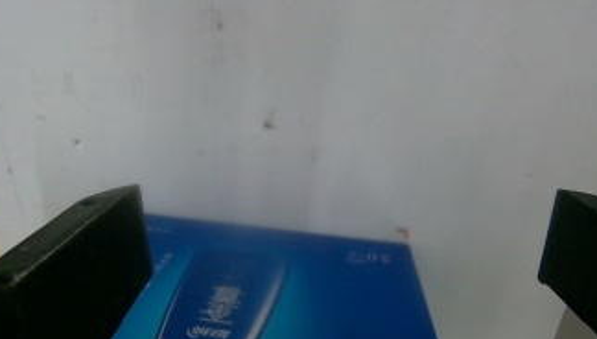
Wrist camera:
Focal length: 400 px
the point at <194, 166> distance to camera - 0.316 metres
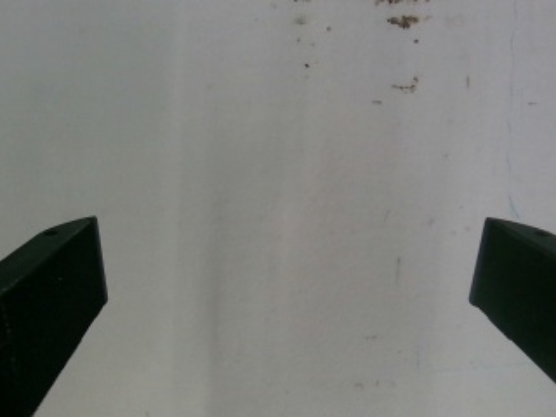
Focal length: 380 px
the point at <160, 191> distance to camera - 0.186 metres
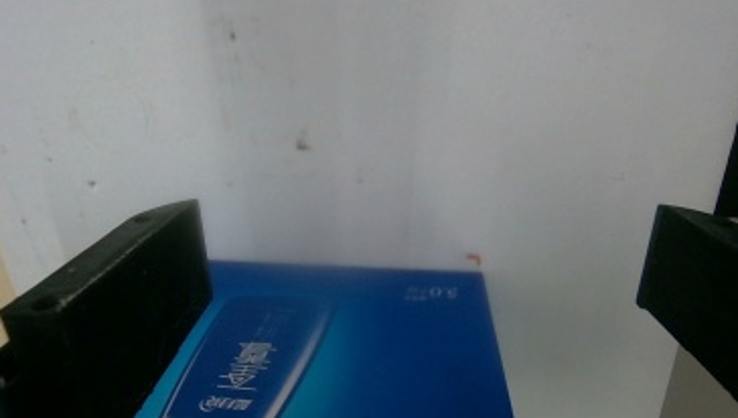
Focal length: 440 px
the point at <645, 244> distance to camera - 0.278 metres
